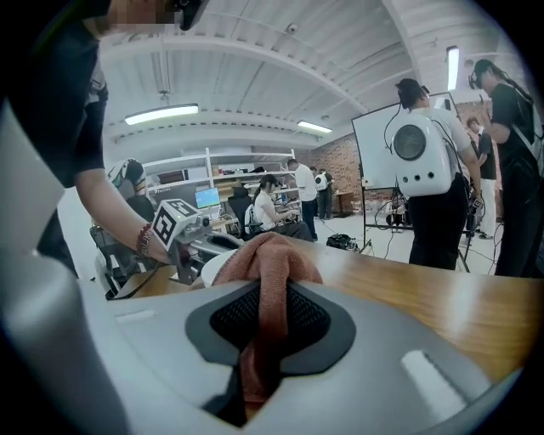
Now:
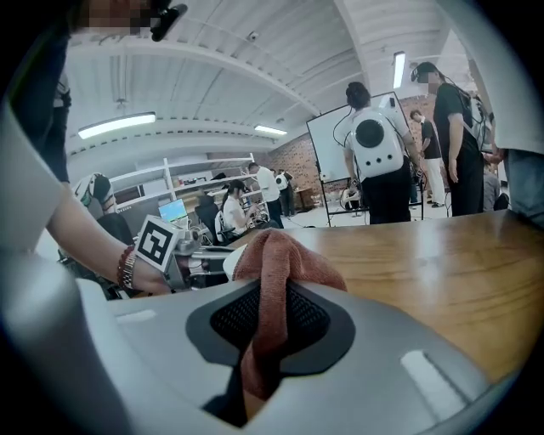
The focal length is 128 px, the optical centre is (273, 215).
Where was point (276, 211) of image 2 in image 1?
[310, 213]
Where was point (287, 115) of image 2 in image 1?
[333, 112]
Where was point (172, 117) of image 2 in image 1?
[215, 109]
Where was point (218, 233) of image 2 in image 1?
[246, 225]
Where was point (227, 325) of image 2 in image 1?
on the gripper
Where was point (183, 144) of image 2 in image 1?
[226, 136]
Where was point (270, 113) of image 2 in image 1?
[315, 109]
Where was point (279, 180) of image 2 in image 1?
[318, 180]
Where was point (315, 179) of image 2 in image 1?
[358, 184]
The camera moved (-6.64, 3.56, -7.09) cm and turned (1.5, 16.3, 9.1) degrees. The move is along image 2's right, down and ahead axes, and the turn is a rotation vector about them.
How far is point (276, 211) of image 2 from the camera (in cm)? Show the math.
Match in image 1: (310, 213)
Lens distortion: small
With the camera's turn undone = (310, 213) rotated by (-1.5, -16.3, -9.1) degrees = (272, 214)
Shift in x = 272 - 276 = -4 px, too small to triangulate
Estimated depth ~ 213.2 cm
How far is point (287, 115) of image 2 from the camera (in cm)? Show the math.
Match in image 1: (333, 112)
Lens distortion: too large to triangulate
Estimated depth ~ 284.1 cm
